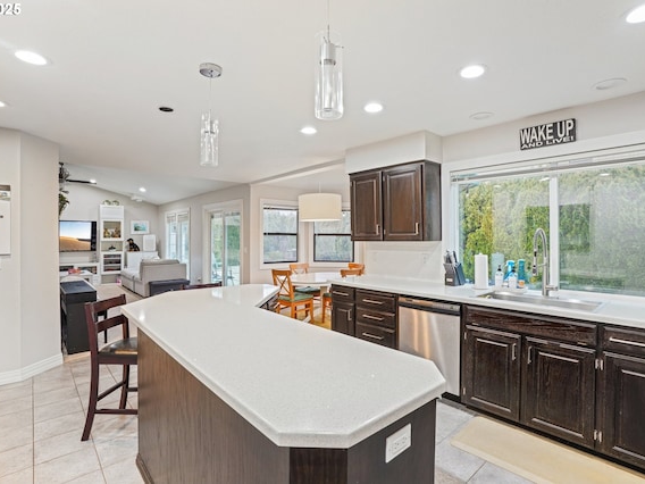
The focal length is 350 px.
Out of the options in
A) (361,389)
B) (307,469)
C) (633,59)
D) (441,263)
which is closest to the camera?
(307,469)

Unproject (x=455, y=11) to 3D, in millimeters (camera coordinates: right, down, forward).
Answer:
(632, -1087, 1623)

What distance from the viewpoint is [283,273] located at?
529 cm

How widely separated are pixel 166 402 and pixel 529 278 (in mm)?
3040

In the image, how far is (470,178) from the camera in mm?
3479

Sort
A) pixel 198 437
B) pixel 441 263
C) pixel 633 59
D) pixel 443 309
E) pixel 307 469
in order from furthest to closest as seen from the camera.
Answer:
1. pixel 441 263
2. pixel 443 309
3. pixel 633 59
4. pixel 198 437
5. pixel 307 469

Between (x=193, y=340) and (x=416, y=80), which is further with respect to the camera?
(x=416, y=80)

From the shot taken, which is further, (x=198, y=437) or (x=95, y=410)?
(x=95, y=410)

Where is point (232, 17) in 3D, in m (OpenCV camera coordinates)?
(-0.43, -1.08, 1.69)

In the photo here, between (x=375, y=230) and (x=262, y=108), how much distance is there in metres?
1.69

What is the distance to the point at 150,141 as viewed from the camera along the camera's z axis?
3.92 meters

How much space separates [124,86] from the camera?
2.48 metres

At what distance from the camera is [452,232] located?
361 cm

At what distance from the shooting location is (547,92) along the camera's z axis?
249 cm

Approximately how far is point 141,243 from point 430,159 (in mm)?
11168

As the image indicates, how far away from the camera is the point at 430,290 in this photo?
3.13m

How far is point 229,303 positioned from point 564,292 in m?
2.71

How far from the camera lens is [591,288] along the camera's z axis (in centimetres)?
277

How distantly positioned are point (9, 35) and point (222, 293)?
1980 mm

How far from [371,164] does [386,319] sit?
171cm

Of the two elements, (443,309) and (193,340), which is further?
(443,309)

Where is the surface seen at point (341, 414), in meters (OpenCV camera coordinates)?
(0.05, 0.43, 0.88)

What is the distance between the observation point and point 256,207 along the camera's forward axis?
702cm
